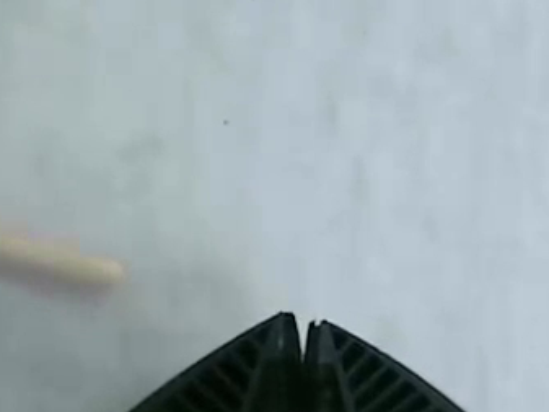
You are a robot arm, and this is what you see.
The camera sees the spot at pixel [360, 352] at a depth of 125 mm.
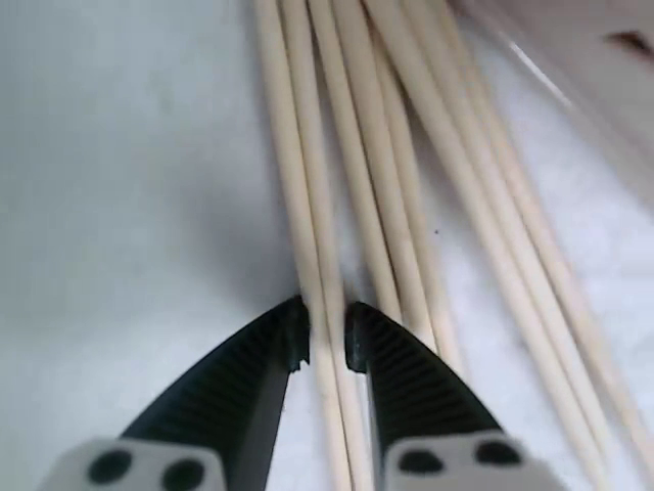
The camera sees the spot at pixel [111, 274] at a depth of 156 mm.
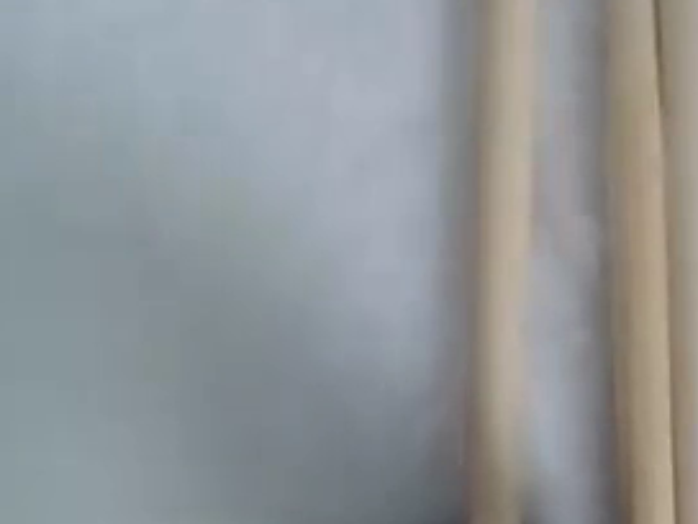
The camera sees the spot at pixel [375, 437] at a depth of 145 mm.
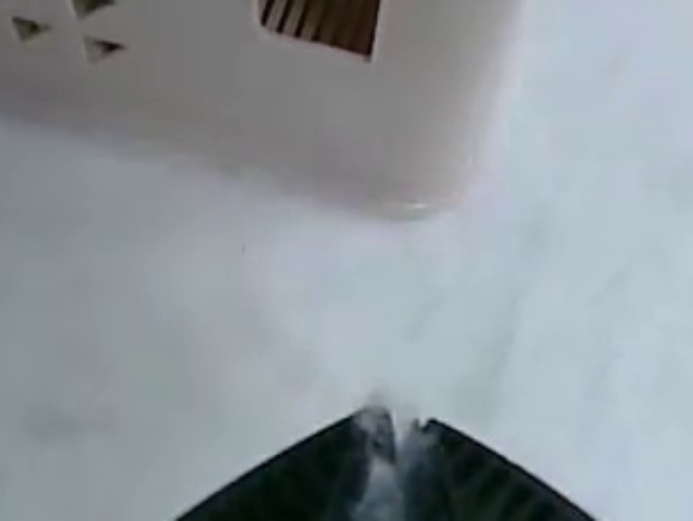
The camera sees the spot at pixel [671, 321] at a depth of 253 mm.
